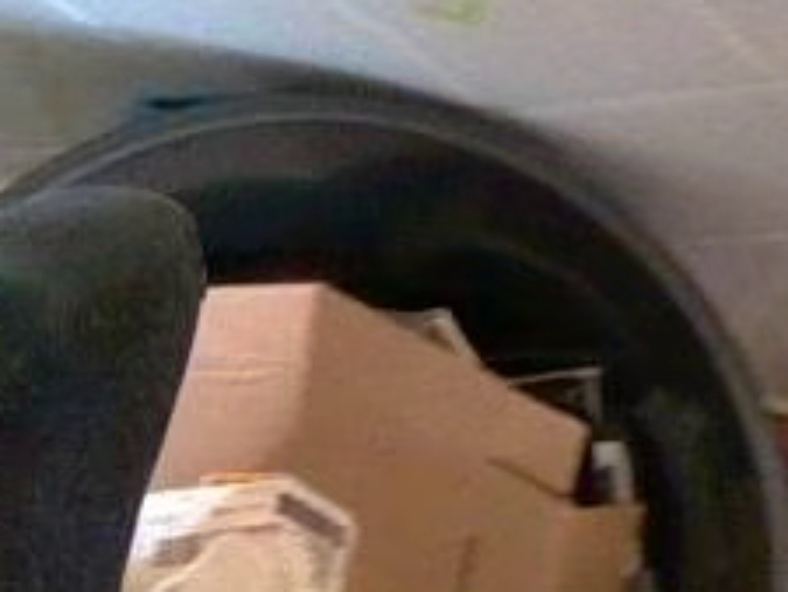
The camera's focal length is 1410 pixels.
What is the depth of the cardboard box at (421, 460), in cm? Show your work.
Actual span ≈ 9.7 cm
Edges: (353, 589), (474, 364)
Span in pixels = √((474 − 353)² + (589 − 364)²) = 255 px
Distance from the camera = focal length × actual span ÷ span in pixels = 1410 × 9.7 ÷ 255 = 53.6 cm
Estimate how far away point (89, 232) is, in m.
0.09
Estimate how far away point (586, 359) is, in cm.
51.7
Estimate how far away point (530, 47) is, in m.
0.41
